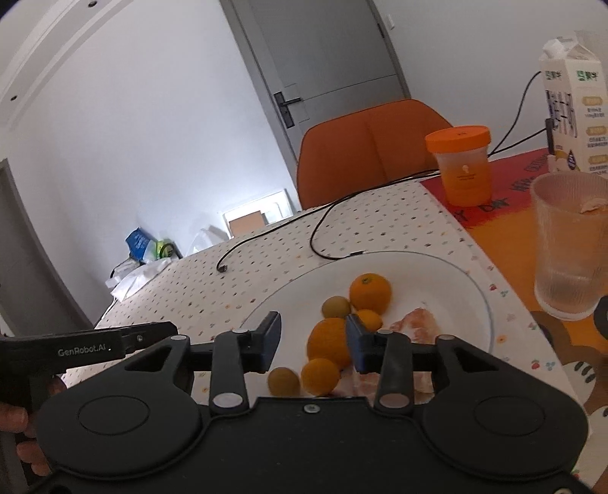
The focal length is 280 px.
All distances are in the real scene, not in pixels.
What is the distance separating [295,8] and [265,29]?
23.4cm

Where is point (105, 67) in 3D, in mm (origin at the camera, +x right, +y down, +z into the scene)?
(-1497, -1332, 1300)

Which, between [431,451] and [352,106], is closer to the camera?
[431,451]

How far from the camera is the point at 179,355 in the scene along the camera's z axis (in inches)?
2.94

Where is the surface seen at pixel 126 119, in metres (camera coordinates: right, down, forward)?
(-1.300, -0.923, 1.510)

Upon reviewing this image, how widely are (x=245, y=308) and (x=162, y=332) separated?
17.7 centimetres

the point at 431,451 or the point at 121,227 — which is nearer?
the point at 431,451

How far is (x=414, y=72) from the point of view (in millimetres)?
1282

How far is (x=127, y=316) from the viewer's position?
0.461m

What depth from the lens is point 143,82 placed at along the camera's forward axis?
1.405 m

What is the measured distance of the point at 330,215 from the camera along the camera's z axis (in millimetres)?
520

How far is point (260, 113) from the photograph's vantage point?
1.574 meters

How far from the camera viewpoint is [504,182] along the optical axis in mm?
392

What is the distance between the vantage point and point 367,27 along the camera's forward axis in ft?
4.291

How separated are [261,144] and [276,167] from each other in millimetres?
174

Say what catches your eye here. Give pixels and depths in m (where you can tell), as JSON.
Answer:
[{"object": "plate", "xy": [467, 283], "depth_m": 0.190}, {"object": "small orange", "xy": [320, 376], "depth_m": 0.177}, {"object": "ribbed glass", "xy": [570, 243]}, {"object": "milk carton", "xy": [574, 87]}, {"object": "orange-lidded jar", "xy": [462, 167], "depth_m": 0.340}]

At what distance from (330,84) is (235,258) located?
142.6cm

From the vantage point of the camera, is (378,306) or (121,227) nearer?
(378,306)
